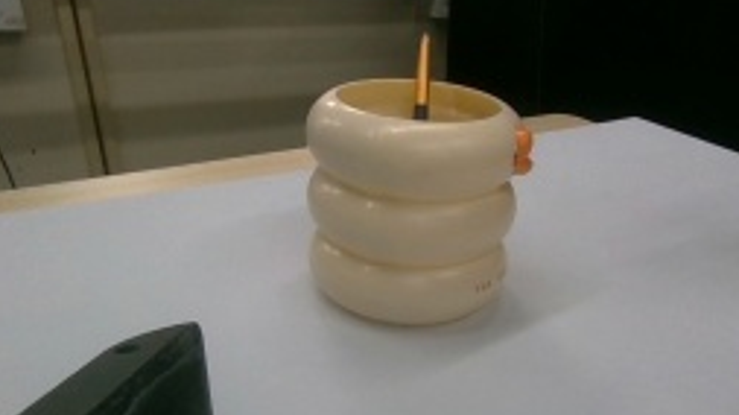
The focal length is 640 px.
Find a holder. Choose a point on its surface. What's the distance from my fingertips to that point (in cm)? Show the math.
Where the fingertips would meet: at (501, 346), depth ≈ 11.4 cm
Holder: at (413, 203), depth ≈ 27.5 cm
Forward = object depth - fingertip depth = 27.5 - 11.4 = 16.1 cm
Right of the fingertips ≈ -2.4 cm
Down from the fingertips ≈ -5.1 cm
Distance = sqrt(forward^2 + right^2 + down^2) = sqrt(16.1^2 + (-2.4)^2 + (-5.1)^2) = 17.1 cm
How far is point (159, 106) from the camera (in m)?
1.436
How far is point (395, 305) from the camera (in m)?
0.296
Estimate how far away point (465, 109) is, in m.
0.327
